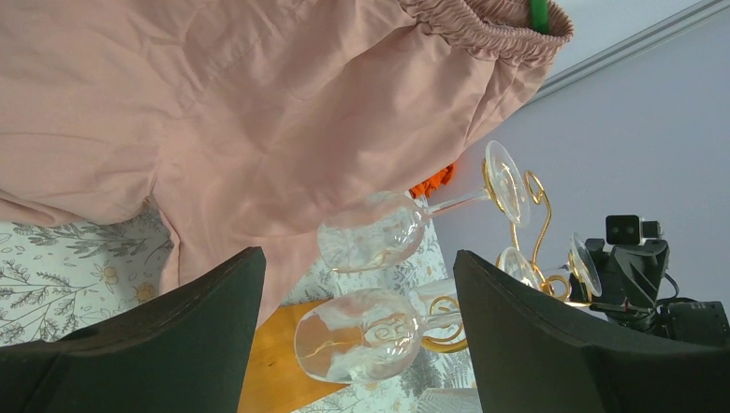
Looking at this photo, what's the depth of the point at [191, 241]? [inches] about 14.0 inches
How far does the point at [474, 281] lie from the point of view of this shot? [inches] about 4.8 inches
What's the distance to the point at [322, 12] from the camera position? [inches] about 11.1 inches
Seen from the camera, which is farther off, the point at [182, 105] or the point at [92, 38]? the point at [182, 105]
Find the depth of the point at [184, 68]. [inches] about 12.7 inches
